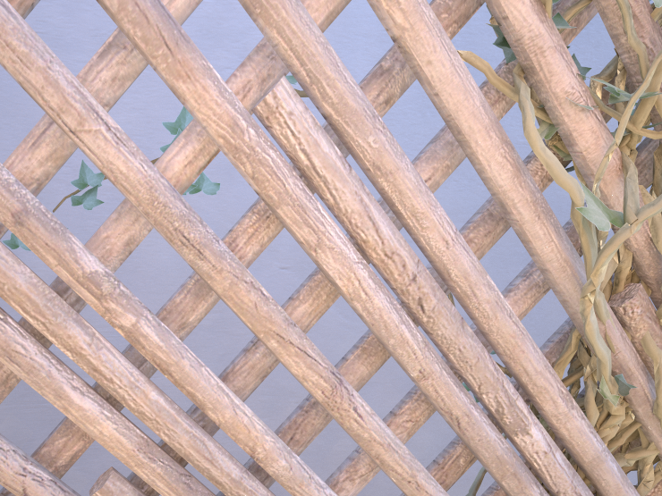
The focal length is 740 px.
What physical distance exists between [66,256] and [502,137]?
1.22 ft

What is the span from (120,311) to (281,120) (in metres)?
0.19

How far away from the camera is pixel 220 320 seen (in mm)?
2102

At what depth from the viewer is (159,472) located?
62 cm

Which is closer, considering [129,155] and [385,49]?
[129,155]

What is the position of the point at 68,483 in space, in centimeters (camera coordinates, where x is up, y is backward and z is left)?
(-61, -200, 74)

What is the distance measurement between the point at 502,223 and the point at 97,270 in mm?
389

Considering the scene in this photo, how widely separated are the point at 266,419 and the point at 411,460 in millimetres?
1477

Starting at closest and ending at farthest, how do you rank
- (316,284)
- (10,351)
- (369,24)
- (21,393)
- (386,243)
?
(10,351) < (386,243) < (316,284) < (21,393) < (369,24)

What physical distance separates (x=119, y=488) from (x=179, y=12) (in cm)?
37

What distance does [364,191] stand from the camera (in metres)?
0.68

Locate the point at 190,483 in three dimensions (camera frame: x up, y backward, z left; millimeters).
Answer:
(-191, -630, 124)

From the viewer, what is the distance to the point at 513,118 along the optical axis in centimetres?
228

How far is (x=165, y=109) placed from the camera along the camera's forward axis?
208cm

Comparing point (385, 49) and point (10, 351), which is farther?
point (385, 49)

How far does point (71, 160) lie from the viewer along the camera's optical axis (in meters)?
2.03

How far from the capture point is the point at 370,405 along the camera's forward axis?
7.22 feet

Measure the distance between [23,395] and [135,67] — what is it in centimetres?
154

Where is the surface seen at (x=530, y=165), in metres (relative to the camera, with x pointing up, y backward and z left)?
(0.07, -0.80, -0.19)

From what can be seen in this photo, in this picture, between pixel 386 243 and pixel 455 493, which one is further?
pixel 455 493

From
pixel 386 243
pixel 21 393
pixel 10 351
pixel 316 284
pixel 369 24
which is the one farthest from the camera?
pixel 369 24

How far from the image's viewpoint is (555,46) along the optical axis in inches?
28.7

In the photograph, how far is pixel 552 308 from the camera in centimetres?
232
